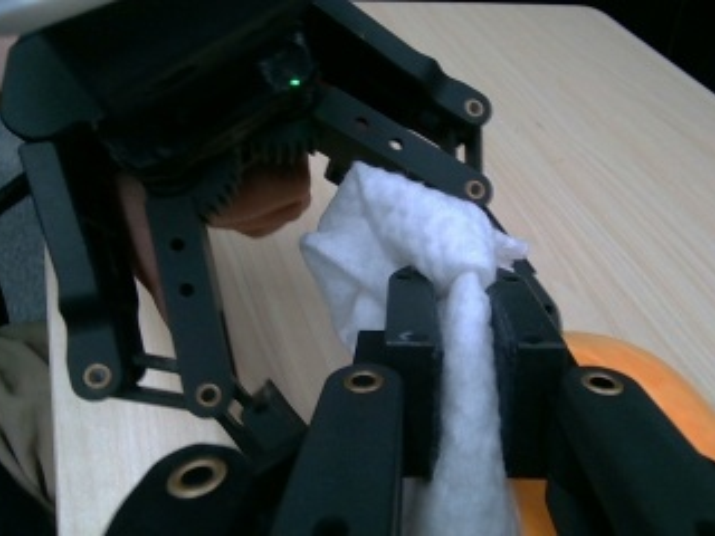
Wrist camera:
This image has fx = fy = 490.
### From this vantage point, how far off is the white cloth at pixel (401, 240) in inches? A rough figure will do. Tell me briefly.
Looks like 4 in.

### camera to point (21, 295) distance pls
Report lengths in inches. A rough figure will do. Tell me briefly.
Approximately 37 in.

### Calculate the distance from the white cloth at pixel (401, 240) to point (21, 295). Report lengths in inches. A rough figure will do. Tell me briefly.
I'd say 41 in.

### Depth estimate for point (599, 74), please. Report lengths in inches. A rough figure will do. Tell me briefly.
I'd say 18 in.

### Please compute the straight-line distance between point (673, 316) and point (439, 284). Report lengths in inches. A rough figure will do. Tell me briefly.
Somewhere around 10 in.

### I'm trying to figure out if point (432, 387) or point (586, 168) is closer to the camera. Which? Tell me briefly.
Should be point (432, 387).

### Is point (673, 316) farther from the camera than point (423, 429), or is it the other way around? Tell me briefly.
Point (673, 316).

